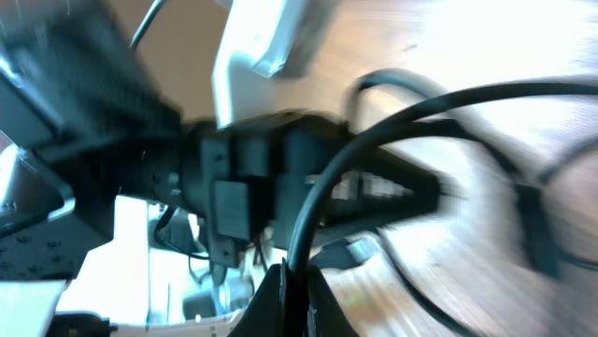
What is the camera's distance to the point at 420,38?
0.36 meters

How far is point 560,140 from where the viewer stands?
24.5 cm

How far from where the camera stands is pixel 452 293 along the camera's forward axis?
0.34 meters

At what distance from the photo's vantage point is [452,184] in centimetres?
33.0

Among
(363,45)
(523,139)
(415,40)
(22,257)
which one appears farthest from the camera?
(363,45)

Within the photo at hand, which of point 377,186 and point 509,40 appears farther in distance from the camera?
point 509,40

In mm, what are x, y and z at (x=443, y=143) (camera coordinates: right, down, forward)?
(165, -27, 338)

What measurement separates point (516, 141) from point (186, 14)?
71.1 centimetres

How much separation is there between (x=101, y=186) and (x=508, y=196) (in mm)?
331

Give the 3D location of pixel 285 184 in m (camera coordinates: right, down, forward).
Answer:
(-0.005, 0.008, 0.145)

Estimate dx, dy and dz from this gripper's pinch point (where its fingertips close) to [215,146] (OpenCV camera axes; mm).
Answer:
(-34, -44, 34)

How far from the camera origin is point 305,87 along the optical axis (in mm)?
603

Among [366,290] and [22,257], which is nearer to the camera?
[22,257]

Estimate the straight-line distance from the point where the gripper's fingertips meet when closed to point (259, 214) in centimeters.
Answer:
5.4

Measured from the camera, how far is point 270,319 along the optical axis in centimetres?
6.1

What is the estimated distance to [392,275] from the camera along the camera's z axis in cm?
41.3

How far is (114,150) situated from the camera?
175 millimetres

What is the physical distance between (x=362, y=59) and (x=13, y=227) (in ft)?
1.41

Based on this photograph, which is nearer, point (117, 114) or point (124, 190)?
point (117, 114)

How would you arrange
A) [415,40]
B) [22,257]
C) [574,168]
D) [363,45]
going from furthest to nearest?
1. [363,45]
2. [415,40]
3. [574,168]
4. [22,257]

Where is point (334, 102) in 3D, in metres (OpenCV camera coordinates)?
(0.067, -0.111, 0.517)

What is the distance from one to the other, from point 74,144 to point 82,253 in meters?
0.07

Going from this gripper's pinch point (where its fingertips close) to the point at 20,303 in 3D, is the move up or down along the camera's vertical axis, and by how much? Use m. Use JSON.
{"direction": "down", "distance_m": 0.054}

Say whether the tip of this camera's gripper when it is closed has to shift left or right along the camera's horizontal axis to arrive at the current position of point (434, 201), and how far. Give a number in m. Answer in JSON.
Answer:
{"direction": "right", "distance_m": 0.066}

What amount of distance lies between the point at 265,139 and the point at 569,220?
0.27 m

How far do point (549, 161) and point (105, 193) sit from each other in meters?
0.34

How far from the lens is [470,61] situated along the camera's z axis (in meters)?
0.31
